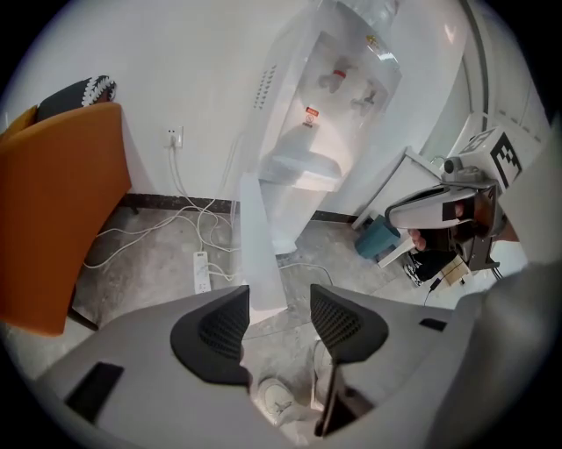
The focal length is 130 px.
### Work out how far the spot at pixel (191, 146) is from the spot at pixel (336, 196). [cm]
87.4

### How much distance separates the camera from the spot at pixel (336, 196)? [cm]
87.1

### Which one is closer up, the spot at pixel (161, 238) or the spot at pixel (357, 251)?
spot at pixel (161, 238)

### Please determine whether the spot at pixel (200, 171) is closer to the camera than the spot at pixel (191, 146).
No

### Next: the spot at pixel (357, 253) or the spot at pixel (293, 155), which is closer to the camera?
spot at pixel (293, 155)

